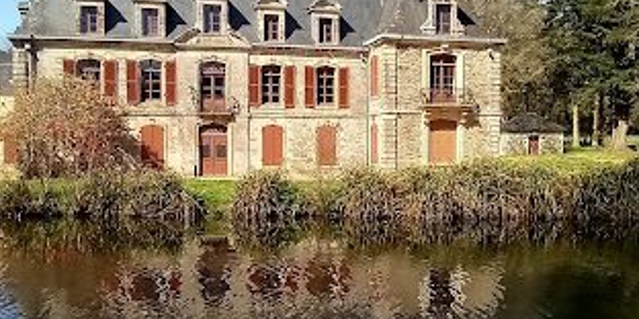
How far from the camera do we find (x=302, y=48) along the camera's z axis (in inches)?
1135

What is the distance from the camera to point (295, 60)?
29047 millimetres

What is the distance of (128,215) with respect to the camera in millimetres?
20231

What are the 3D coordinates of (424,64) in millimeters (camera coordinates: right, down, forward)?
(3295, -2955, 28276)

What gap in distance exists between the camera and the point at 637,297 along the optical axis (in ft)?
40.5

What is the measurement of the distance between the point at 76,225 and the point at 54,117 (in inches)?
196

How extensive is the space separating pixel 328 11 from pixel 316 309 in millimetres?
19011

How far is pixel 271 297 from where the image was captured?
12289 millimetres

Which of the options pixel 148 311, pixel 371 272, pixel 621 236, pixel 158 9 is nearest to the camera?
pixel 148 311

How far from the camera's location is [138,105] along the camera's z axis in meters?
28.0

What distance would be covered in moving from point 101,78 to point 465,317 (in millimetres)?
18987

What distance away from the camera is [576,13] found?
3475 centimetres

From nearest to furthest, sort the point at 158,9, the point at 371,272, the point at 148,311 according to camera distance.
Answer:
the point at 148,311 → the point at 371,272 → the point at 158,9

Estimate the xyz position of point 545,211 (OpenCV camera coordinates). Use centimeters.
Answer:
(511, 118, 2020)

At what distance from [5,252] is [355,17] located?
1687cm

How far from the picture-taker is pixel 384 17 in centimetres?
2947

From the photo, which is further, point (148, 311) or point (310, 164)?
point (310, 164)

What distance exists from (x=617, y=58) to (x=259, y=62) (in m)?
14.0

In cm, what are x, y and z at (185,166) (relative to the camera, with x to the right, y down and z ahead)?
(-422, 24, 2856)

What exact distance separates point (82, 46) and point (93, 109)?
12.3 ft

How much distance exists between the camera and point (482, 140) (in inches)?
1135

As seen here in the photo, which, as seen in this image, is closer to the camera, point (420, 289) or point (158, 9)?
point (420, 289)

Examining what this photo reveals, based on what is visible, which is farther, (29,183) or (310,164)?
(310,164)
